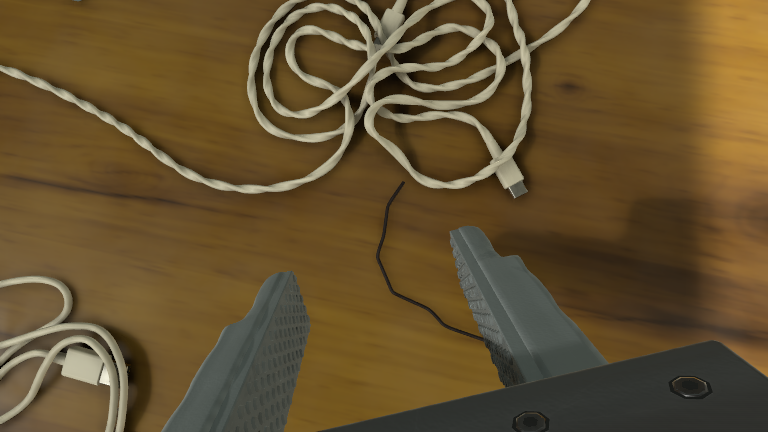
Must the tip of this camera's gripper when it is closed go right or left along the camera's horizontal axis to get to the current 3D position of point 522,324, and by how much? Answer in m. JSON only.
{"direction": "right", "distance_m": 0.032}

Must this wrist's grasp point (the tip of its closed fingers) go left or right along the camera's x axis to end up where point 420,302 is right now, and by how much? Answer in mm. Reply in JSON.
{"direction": "right", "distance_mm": 21}

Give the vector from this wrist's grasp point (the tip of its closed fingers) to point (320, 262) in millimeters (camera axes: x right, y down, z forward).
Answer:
(-32, 1, 82)

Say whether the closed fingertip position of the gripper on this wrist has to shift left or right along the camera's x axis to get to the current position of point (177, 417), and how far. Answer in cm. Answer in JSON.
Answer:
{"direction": "left", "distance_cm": 4.2}

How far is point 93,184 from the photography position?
0.276 m

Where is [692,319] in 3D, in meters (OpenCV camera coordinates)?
(0.159, 0.053, 0.253)

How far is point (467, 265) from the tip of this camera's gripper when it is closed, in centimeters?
4.8

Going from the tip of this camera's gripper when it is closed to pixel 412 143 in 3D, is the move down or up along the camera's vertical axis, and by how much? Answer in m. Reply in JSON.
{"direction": "up", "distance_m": 0.064}

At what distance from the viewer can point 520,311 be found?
0.111m

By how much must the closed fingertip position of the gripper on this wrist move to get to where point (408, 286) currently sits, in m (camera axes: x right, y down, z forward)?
(0.015, 0.014, 0.078)

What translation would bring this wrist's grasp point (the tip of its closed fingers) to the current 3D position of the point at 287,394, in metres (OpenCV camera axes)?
(-0.026, 0.028, -0.043)

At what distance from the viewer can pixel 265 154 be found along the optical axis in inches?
10.76

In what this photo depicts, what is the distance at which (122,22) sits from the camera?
11.24 inches

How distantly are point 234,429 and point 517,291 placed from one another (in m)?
0.071

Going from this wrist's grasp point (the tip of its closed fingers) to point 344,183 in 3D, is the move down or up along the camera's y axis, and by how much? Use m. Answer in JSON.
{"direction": "up", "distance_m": 0.042}

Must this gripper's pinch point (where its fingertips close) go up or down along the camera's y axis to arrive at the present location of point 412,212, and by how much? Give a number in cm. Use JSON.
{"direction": "up", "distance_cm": 2.6}

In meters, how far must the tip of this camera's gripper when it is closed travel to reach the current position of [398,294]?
0.079

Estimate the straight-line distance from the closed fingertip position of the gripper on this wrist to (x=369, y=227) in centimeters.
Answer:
8.4

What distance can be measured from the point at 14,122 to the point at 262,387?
260 mm

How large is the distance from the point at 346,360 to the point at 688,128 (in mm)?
221
